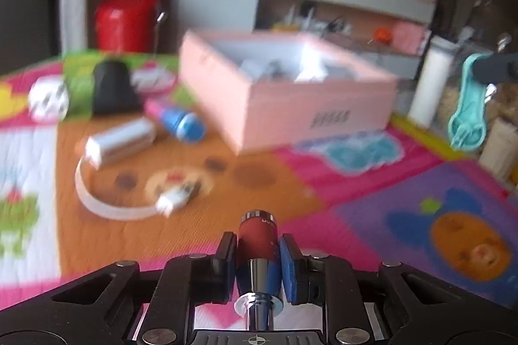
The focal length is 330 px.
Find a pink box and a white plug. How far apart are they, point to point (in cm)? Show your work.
Pink box: pixel (285, 105), depth ≈ 29.6 cm
White plug: pixel (48, 98), depth ≈ 29.4 cm
Offset in the image plane ≈ 24.7 cm
Depth offset = 29.6 - 29.4 = 0.2 cm
Distance = sqrt(offset in the image plane^2 + depth offset^2) = sqrt(24.7^2 + 0.2^2) = 24.7 cm
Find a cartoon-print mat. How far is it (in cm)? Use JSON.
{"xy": [13, 180], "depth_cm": 21.7}
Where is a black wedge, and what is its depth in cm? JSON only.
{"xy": [113, 88], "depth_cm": 32.8}
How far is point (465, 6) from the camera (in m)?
2.680
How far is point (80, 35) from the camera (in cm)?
103.5
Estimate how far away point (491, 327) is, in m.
0.052
